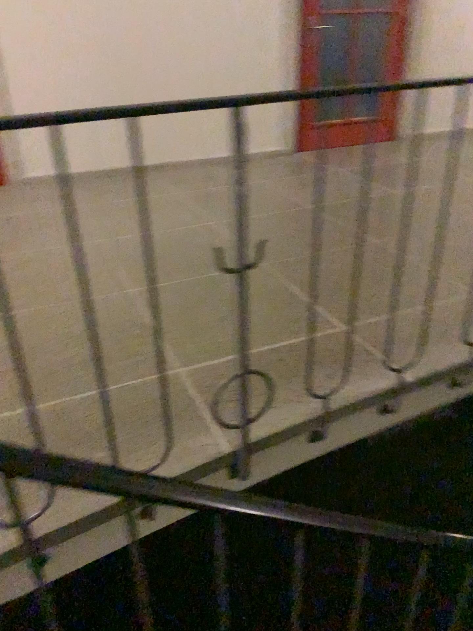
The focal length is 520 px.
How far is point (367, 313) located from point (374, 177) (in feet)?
6.72

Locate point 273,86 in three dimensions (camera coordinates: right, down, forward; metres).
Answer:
(0.30, -1.75, 4.12)

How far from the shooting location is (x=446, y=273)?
241 cm

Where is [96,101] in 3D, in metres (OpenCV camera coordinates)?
(-1.01, -1.50, 3.78)

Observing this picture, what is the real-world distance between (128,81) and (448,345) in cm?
306

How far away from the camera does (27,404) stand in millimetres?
1694

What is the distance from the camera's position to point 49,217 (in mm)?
3484

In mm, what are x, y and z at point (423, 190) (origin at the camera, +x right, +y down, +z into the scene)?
(1280, -808, 3551)

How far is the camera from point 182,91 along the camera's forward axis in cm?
398

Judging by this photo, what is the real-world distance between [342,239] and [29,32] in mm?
2577

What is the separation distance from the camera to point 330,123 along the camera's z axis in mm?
4551

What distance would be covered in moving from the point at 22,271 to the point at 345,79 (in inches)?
121

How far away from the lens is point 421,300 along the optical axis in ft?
7.15

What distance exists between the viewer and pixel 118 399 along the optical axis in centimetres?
163

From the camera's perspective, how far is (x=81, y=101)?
3793 mm

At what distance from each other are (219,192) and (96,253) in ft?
3.74

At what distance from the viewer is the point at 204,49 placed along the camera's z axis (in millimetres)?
3980

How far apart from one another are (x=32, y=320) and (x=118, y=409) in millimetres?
803
